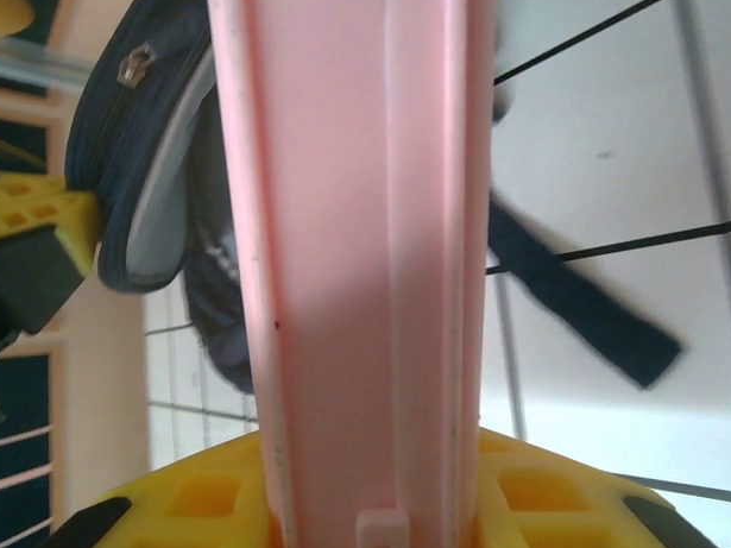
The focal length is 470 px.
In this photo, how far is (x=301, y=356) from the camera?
65 mm

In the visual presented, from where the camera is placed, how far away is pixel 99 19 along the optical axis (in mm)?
646

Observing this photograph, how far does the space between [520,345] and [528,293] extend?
27 mm

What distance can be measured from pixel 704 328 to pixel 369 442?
0.174 metres

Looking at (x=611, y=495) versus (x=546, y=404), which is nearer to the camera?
(x=611, y=495)

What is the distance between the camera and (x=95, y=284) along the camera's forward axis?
2.382 feet

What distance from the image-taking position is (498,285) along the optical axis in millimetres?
249

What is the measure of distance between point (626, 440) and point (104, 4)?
75.5 cm

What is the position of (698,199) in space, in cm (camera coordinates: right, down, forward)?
(13.1, -2.9, 18.3)

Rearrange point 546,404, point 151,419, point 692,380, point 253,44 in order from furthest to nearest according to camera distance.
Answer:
point 151,419 > point 546,404 > point 692,380 > point 253,44

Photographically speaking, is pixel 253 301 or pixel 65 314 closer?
pixel 253 301

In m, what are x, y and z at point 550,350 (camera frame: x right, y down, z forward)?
(0.090, 0.037, 0.227)

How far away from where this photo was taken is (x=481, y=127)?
0.060m

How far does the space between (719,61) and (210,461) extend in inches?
8.68

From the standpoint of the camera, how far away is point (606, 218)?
208 millimetres

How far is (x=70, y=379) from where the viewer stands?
0.685 metres

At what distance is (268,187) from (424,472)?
4.6cm

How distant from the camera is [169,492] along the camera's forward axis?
0.215ft

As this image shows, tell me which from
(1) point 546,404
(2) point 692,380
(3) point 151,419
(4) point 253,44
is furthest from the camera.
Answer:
(3) point 151,419

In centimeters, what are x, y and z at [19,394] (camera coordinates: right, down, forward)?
(-48.2, 16.7, 64.5)

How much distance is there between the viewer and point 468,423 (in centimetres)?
6.9

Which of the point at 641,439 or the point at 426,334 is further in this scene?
the point at 641,439

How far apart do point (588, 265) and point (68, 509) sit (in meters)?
0.774
